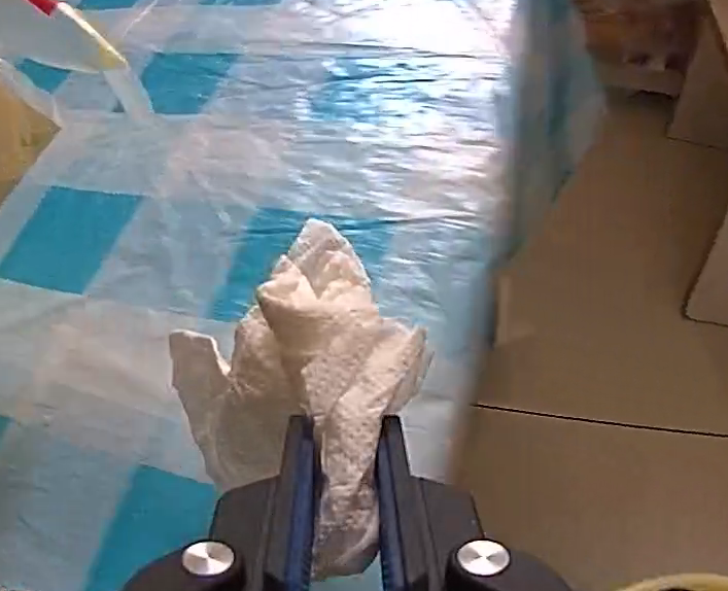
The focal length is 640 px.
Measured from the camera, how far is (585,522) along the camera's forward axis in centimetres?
56.0

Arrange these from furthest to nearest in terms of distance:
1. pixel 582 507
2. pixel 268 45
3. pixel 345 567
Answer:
pixel 582 507 > pixel 268 45 > pixel 345 567

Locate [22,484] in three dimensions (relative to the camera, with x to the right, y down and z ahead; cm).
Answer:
(-11.0, 6.2, 17.7)

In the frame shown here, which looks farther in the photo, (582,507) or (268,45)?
(582,507)

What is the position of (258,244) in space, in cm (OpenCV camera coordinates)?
(-3.9, -1.9, 23.3)

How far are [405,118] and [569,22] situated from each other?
0.958ft

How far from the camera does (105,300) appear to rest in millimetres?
223

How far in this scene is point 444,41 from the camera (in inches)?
12.09

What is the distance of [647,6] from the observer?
813mm

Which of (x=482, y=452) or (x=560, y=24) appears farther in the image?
(x=482, y=452)

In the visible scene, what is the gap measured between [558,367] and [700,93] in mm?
458

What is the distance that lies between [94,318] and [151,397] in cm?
4.5

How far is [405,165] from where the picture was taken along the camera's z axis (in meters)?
0.25

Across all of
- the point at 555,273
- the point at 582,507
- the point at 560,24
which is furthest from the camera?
the point at 555,273

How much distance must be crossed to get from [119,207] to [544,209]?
404mm

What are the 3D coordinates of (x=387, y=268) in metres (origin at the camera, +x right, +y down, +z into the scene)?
(0.008, -0.009, 0.219)

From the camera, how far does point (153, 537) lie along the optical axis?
164 mm

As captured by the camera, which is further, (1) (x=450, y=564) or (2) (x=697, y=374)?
(2) (x=697, y=374)

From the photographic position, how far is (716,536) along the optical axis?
52.8 cm

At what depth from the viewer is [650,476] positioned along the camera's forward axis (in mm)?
579

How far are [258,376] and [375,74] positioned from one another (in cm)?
21.0

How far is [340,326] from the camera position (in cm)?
11.9

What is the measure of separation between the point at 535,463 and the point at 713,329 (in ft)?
0.92
